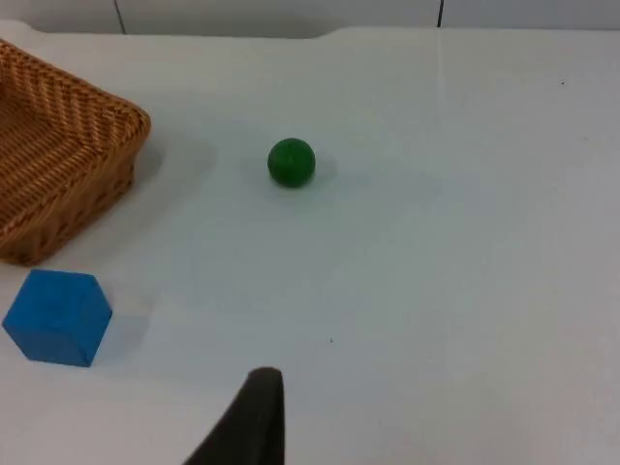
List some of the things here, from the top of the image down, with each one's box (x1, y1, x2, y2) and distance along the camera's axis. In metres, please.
brown wicker basket: [0, 40, 150, 264]; 0.581 m
green ball: [267, 139, 316, 188]; 0.533 m
blue cube: [3, 270, 112, 366]; 0.407 m

